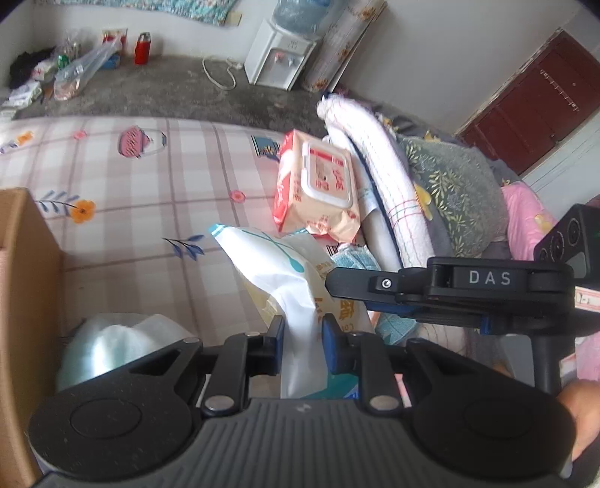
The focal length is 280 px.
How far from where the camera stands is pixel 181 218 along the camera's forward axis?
1.042 ft

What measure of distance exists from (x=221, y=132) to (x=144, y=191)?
0.557 feet

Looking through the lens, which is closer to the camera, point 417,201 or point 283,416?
point 283,416

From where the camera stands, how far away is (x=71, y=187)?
259 mm

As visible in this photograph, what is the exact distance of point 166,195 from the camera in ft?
1.053

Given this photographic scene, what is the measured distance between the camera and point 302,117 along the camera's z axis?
1.395 meters

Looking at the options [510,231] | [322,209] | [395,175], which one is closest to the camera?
[322,209]

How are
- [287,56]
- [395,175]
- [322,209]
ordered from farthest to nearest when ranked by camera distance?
1. [287,56]
2. [395,175]
3. [322,209]

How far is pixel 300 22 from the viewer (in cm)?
104.6

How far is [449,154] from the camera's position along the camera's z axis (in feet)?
1.797

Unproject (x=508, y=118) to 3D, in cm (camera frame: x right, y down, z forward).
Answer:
(175.1, -123.0, 175.8)

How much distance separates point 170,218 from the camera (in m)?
0.311

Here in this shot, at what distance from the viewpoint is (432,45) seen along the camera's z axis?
1415 mm

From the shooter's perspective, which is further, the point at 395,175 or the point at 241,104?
the point at 241,104

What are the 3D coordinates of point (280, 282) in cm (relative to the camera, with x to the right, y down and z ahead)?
(-1.4, 1.1, 14.6)

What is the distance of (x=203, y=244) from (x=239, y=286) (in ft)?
0.219

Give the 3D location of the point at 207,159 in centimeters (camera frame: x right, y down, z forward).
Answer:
(-14.4, -14.6, 37.5)

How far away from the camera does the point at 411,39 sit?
4.519 ft

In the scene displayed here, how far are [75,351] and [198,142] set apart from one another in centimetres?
33.1

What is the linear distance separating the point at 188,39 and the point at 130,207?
1498 mm

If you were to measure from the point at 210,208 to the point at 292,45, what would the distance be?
1.321m

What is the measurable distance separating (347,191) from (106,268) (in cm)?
32.1

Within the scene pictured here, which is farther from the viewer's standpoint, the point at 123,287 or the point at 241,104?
the point at 241,104
